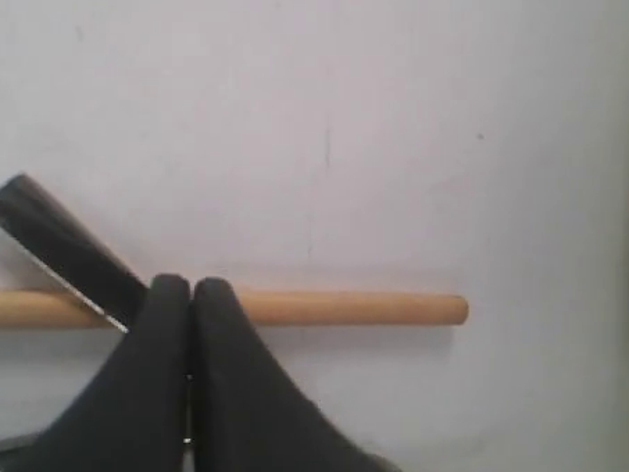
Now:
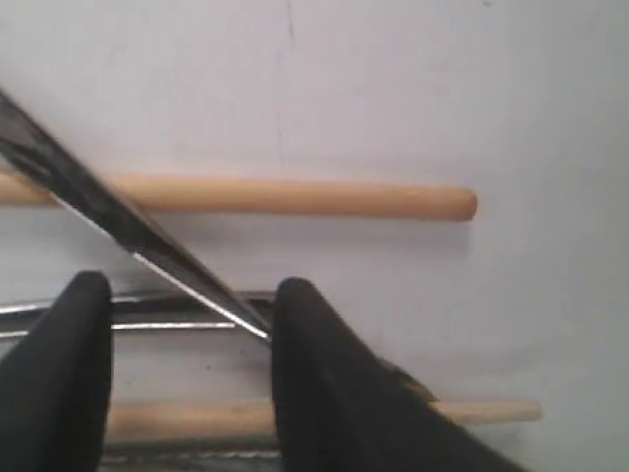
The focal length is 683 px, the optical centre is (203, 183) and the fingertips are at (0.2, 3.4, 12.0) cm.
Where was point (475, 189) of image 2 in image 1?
[467, 297]
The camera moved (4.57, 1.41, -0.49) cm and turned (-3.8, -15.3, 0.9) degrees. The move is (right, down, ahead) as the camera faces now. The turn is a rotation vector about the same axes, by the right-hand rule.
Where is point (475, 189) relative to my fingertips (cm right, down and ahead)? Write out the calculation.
Same point in image 1: (467, 297)
Lens distortion: small
With the camera's turn undone = (467, 297) rotated by (3.8, 15.3, -0.9) degrees = (705, 259)
Shift in x = 705 − 475 = 230 px
Pixels from centre = 705 − 203 = 502 px
Depth = (focal length × move right − pixels from centre × move ahead) / shift = (683 × 4.57 − 502 × (-0.49)) / 230 = (3121.31 − (-245.98)) / 230 = 3367.29 / 230 = 14.6 cm
Right of the camera = (x − centre x) × depth / focal length = (475 − 203) × 14.6 / 683 = 5.8 cm
Down from the camera = (y − centre y) × depth / focal length = (189 − 183) × 14.6 / 683 = 0.1 cm
Offset = (right, down, depth) − fingertips = (5.8, 0.1, 14.6) − (0.2, 3.4, 12.0) = (5.6, -3.3, 2.6) cm
Between the fingers? no
